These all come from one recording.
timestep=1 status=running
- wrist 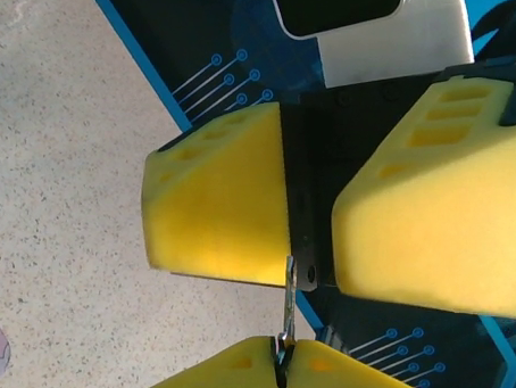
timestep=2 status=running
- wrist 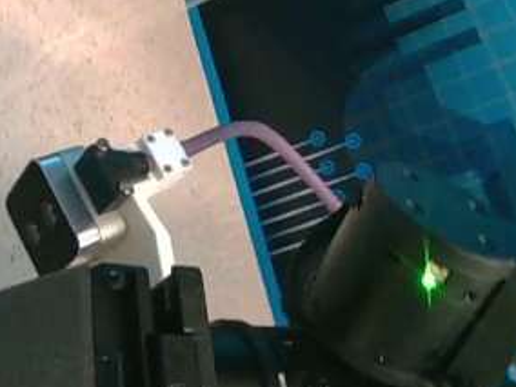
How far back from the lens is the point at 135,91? 25.1 inches.
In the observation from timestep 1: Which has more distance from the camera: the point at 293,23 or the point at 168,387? The point at 293,23.
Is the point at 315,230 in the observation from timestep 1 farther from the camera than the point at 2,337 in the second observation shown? No.
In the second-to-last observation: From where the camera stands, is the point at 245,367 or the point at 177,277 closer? The point at 245,367.
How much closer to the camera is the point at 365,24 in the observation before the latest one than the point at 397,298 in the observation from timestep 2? 4.0 inches.
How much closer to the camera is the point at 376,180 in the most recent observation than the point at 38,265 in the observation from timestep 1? 4.4 inches.
